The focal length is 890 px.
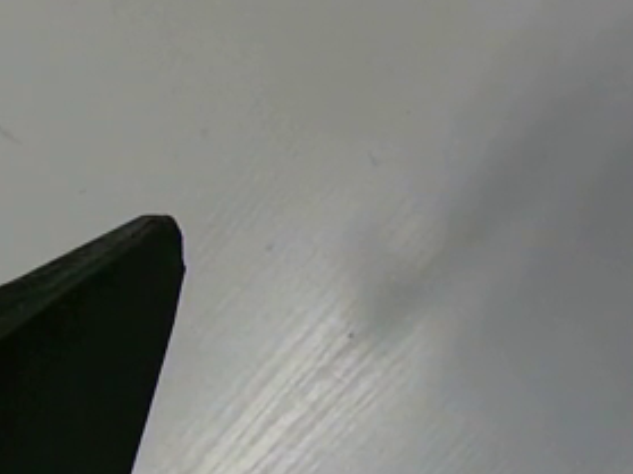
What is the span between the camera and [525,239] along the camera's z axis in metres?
0.351

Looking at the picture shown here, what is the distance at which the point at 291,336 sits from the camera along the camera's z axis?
0.366 metres

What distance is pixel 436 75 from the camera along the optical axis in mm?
357

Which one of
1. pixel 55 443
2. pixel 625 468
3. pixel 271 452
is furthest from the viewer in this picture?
pixel 271 452

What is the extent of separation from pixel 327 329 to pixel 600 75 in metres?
0.150

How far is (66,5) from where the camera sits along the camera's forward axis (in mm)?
384

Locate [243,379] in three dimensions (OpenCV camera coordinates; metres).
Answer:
(-0.028, 0.056, 0.368)

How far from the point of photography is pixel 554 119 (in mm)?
349

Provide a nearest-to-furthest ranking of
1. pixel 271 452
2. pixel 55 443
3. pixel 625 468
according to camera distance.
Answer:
1. pixel 55 443
2. pixel 625 468
3. pixel 271 452

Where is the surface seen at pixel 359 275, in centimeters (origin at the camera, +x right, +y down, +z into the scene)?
(1.8, 1.5, 36.1)

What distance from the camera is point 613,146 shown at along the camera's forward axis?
345 mm

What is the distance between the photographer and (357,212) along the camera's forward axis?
0.362 meters

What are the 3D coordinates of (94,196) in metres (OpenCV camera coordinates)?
(-0.089, -0.018, 0.380)

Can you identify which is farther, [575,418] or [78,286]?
[575,418]

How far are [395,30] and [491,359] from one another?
13.8 cm

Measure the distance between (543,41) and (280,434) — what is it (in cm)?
18.9

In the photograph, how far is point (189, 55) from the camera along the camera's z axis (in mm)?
375

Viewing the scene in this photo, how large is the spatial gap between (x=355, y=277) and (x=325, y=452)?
6.9cm

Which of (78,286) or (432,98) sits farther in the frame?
(432,98)

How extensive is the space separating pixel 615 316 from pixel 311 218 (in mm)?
127

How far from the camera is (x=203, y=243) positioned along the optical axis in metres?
0.372

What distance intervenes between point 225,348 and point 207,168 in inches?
2.84

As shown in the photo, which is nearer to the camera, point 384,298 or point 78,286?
point 78,286
